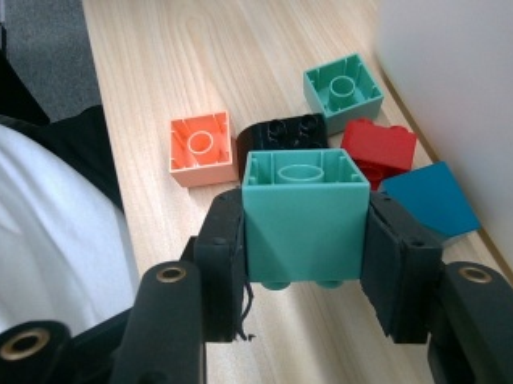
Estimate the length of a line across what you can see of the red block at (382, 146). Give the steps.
True size ~ 3.1 cm
Edge pixels: (361, 118), (403, 174)
Size in the image = sqrt((403 - 361)**2 + (174 - 118)**2) = 70 px
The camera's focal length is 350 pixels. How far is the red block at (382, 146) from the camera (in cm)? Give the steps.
Depth = focal length * true size / size in the image = 350 * 3.1 / 70 = 15.5 cm
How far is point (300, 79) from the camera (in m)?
0.213
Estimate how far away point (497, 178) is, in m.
0.138
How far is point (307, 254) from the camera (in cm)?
9.4
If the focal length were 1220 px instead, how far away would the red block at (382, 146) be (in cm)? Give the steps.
Depth = focal length * true size / size in the image = 1220 * 3.1 / 70 = 54.0 cm
